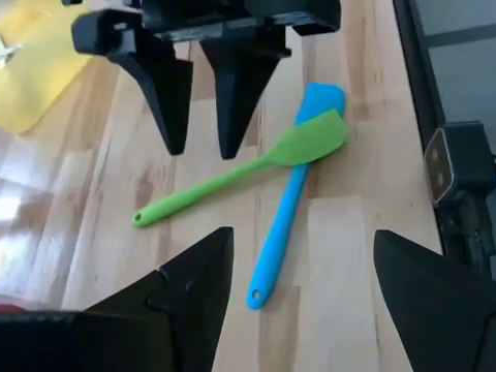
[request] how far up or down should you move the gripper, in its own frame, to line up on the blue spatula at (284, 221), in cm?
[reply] It's 6.2cm down in the gripper's frame.
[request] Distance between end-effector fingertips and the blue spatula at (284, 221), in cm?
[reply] 16.2cm away.
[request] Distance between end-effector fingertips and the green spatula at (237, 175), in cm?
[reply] 20.0cm away.
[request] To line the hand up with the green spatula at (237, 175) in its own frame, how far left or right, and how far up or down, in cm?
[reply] It's 4.1cm to the left and 3.6cm down.
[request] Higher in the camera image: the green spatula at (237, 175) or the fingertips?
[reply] The green spatula at (237, 175) is higher in the camera image.
